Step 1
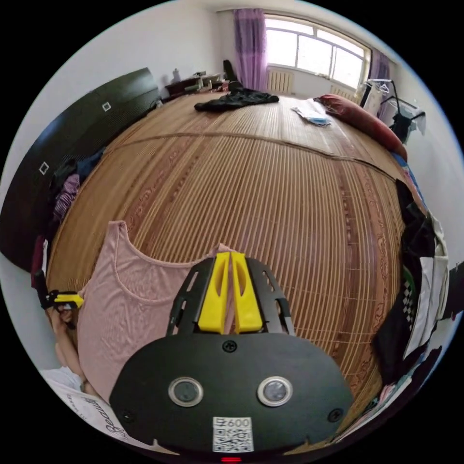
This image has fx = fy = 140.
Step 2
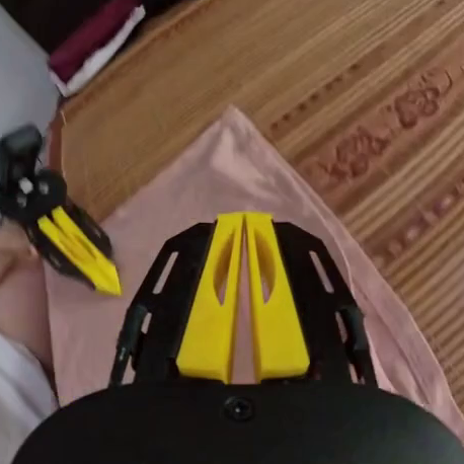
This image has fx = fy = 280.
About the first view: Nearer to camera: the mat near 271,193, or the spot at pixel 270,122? mat near 271,193
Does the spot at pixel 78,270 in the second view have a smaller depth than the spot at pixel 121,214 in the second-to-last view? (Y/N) Y.
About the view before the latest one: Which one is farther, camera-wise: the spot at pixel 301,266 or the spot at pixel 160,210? spot at pixel 160,210
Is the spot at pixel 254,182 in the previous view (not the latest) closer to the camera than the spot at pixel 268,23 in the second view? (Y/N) Y.
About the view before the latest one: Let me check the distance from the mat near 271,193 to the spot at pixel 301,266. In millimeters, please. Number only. 192
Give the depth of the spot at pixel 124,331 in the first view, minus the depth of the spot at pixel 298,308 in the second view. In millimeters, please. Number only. 146
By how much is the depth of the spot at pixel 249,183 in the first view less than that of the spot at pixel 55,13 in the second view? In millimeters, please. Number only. 510
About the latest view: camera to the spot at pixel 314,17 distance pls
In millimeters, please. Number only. 386
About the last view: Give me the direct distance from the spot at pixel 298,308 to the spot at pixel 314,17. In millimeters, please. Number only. 508
